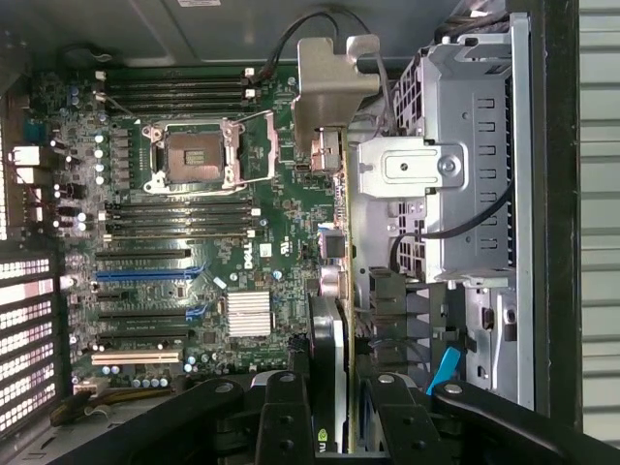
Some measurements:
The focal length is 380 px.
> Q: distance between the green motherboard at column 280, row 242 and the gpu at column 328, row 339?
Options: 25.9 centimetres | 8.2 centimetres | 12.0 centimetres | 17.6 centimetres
25.9 centimetres
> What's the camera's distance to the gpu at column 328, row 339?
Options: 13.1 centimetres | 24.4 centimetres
13.1 centimetres
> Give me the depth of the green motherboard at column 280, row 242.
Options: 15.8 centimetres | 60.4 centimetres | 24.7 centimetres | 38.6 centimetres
38.6 centimetres
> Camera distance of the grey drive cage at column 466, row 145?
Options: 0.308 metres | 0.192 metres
0.308 metres
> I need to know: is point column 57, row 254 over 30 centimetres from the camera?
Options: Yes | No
Yes
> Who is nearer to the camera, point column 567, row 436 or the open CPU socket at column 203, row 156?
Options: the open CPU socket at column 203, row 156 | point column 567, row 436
point column 567, row 436
